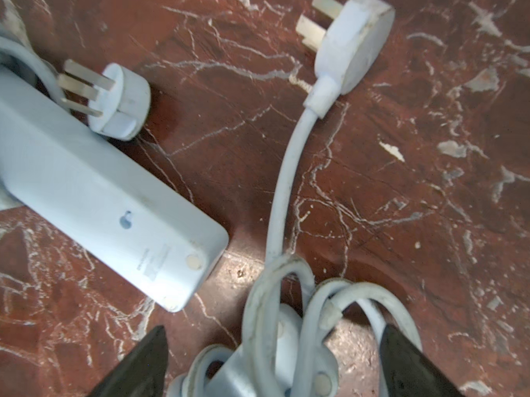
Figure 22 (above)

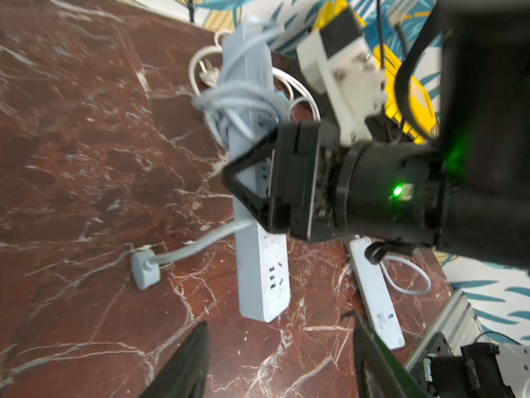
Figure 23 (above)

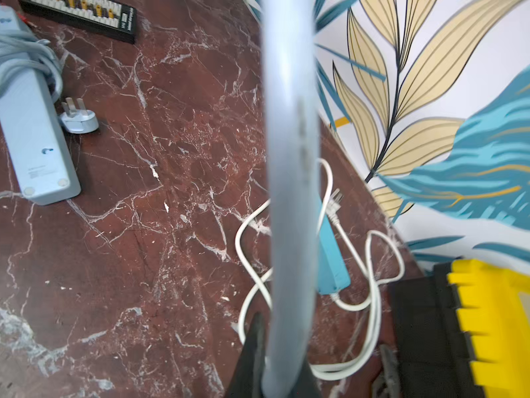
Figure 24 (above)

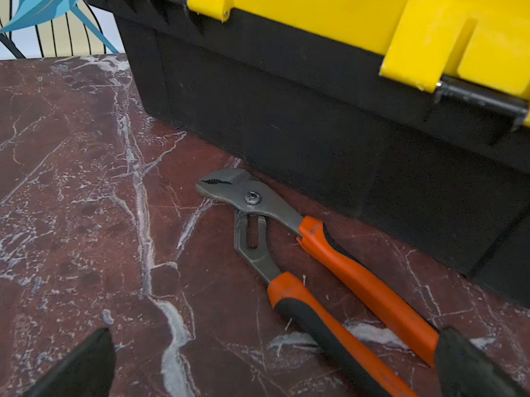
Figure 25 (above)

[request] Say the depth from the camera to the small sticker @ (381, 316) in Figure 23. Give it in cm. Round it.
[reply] It's about 41 cm away.
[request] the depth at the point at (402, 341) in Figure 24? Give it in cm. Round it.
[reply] Roughly 38 cm.
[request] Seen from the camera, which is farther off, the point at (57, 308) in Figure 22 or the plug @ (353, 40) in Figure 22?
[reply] The point at (57, 308) in Figure 22, by depth.
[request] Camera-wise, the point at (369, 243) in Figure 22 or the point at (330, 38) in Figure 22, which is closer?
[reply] The point at (330, 38) in Figure 22 is nearer the lens.
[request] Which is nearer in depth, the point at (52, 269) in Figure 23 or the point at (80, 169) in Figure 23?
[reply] Going with the point at (52, 269) in Figure 23.
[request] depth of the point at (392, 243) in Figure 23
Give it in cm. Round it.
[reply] Estimated at 14 cm.
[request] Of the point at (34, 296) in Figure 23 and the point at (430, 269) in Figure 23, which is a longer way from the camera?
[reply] The point at (430, 269) in Figure 23, by depth.
